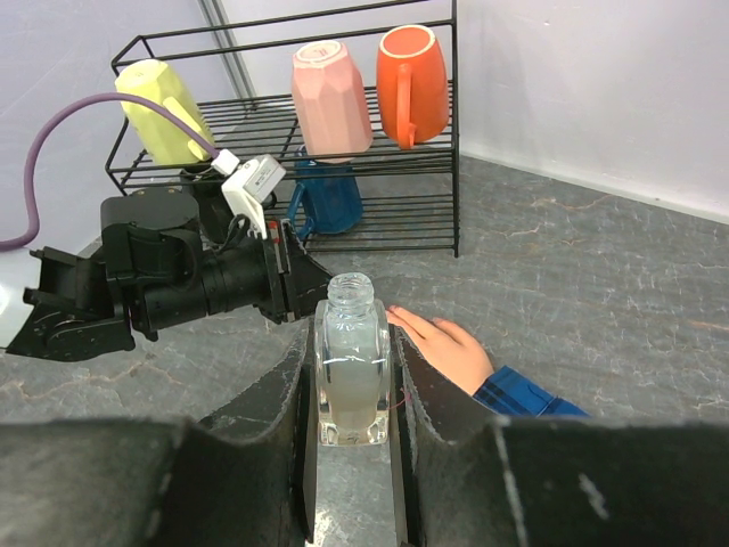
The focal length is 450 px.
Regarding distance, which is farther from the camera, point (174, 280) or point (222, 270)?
point (222, 270)

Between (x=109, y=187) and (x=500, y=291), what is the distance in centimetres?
69.8

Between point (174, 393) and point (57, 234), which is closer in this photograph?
point (174, 393)

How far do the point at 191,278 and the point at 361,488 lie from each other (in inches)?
9.94

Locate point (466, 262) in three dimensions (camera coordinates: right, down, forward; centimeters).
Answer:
(13.4, -1.5, 57.4)

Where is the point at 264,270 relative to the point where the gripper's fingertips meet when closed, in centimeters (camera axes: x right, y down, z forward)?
(-8.6, -2.4, 25.1)

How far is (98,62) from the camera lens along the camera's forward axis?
71.4 cm

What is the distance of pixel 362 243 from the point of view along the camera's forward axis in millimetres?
626

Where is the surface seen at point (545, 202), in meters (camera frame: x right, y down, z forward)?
(0.254, -0.100, 0.618)

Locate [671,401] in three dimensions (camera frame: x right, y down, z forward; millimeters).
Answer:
(299, 123, 426)

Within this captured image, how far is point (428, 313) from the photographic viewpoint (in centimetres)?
53.6

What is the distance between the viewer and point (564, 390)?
0.450 metres

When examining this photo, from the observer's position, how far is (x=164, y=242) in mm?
322

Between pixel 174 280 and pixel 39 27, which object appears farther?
pixel 39 27

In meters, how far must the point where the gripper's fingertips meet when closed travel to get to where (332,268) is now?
0.461

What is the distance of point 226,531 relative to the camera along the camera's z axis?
0.034 meters

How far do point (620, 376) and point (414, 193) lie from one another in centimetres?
36.8

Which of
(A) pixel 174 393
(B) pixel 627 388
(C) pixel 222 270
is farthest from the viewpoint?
(A) pixel 174 393

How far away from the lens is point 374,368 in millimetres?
120

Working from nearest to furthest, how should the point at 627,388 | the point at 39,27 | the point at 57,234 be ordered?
the point at 627,388, the point at 39,27, the point at 57,234

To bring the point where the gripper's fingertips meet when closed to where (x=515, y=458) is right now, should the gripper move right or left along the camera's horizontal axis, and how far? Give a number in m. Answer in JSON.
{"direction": "right", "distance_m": 0.017}

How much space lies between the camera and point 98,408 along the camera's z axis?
1.739 feet

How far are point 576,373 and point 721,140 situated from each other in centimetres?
32.9

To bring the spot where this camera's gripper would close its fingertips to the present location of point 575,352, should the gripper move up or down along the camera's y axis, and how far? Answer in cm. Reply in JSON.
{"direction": "down", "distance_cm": 6.3}

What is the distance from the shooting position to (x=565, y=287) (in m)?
0.526

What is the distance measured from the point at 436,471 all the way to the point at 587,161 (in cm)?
66.0

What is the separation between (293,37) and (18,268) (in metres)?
0.636
